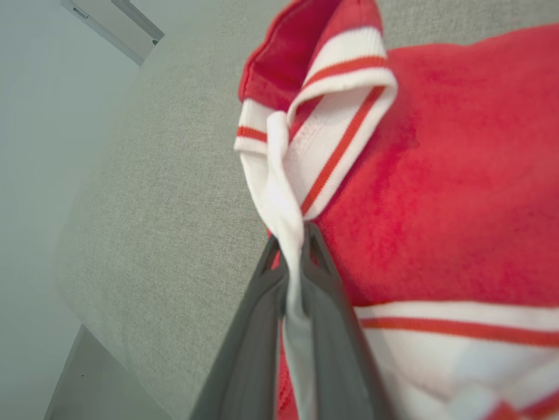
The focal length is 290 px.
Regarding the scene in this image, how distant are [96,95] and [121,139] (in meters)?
0.591

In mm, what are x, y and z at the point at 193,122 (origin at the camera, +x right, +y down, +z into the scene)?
(-87, -87, 289)

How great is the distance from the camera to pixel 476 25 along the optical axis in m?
0.145

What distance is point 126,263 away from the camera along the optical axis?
27.2 centimetres

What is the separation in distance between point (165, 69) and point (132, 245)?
0.940 feet

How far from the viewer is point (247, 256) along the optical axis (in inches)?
7.09

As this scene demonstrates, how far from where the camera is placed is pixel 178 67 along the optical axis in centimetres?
38.9

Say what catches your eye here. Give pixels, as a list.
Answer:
- red garment [493, 175]

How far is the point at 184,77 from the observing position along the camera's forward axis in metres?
0.354

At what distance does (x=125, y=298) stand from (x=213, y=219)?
125 millimetres

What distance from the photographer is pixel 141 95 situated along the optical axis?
1.449 ft

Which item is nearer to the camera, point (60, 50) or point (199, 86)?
point (199, 86)

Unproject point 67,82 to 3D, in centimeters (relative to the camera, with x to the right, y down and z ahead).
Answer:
(-59.2, -35.5, 78.4)

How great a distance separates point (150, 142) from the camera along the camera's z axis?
13.15 inches

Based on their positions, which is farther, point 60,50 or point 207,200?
point 60,50

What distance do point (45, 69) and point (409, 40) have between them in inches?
37.15

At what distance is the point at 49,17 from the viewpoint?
0.734 metres

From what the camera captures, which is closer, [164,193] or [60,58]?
[164,193]
